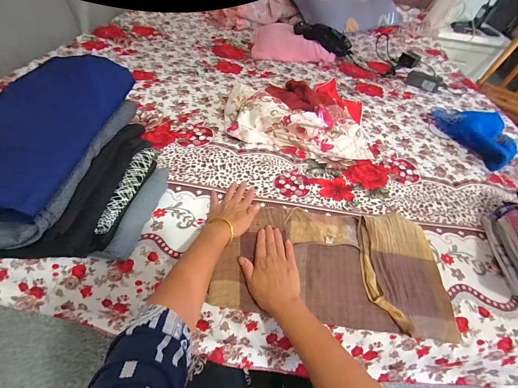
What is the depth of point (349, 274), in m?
0.426
